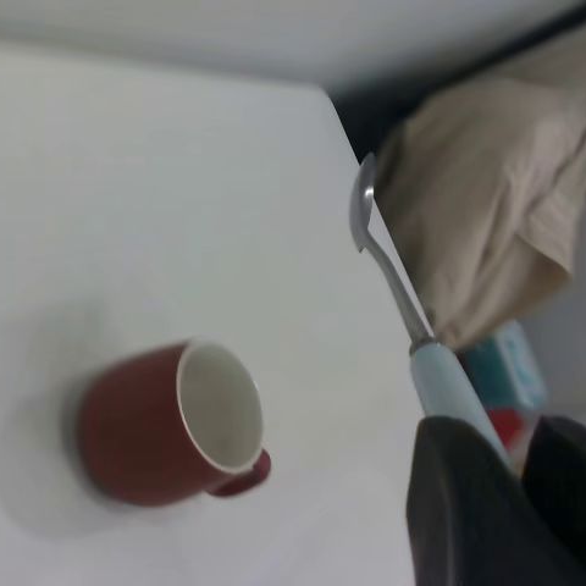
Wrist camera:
Query: Does the red cup near <170, 421> measure less than 10 inches from side to side?
A. Yes
B. No
Result: A
Query: How much distance separates the camera from the red cup near <170, 421>?
A. 22.4 inches
B. 15.5 inches
Result: B
